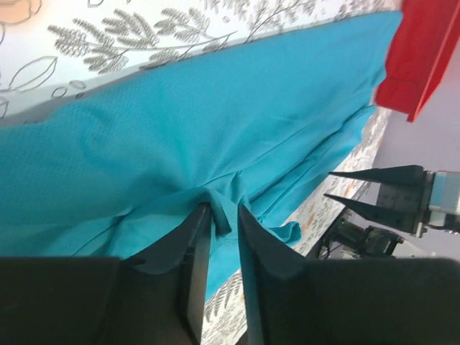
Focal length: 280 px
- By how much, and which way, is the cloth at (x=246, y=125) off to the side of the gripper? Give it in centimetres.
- 1.8 centimetres right
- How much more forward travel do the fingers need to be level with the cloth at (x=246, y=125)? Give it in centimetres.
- 8.9 centimetres
